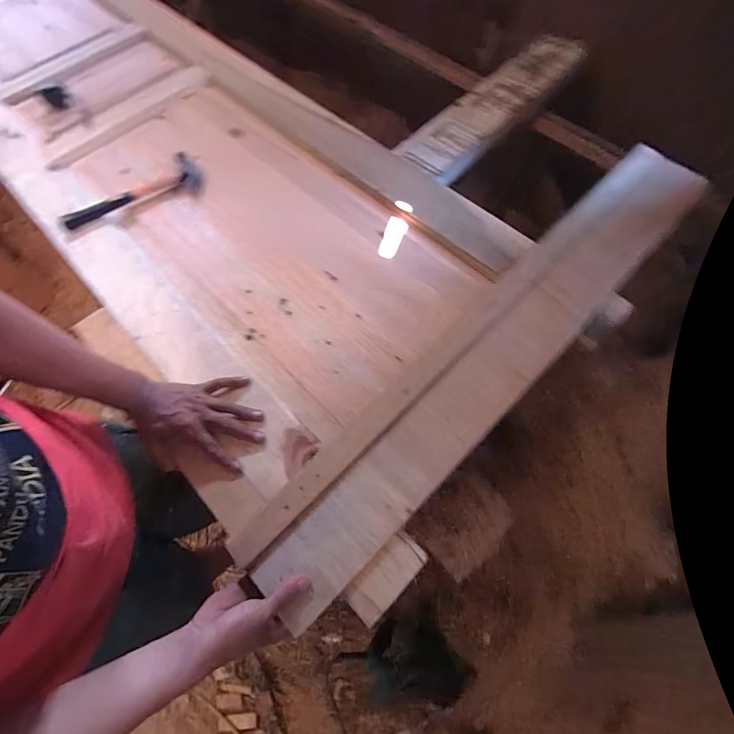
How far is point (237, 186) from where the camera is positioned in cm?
76.6

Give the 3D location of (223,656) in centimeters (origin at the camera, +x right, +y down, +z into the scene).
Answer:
(-15.4, 31.2, 39.9)

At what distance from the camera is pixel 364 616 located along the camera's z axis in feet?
1.440

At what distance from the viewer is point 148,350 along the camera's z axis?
59.8 cm

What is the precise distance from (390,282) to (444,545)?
1.464 ft

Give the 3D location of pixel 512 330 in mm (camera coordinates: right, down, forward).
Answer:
(226, -57, 576)

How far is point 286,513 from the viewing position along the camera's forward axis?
46.7cm

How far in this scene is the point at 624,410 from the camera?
80.5cm

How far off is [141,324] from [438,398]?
1.657 feet

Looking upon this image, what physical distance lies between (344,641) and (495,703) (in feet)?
1.390

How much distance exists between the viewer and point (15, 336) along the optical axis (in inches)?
14.90

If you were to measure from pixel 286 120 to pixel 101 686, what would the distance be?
3.391ft

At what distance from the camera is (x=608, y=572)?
2.559 ft

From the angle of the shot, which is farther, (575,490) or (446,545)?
(575,490)

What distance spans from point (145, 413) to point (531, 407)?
789mm

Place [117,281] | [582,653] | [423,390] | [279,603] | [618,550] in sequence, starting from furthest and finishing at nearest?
[582,653] > [618,550] > [117,281] > [423,390] > [279,603]

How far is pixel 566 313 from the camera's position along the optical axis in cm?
59.5

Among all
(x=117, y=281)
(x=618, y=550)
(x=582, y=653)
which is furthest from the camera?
(x=582, y=653)

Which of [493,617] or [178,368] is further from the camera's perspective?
[493,617]

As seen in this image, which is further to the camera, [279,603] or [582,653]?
[582,653]

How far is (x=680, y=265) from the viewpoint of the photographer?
110.3 centimetres

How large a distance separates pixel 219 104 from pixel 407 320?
0.801 m

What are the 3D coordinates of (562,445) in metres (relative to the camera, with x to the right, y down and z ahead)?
(0.441, 0.176, 0.836)
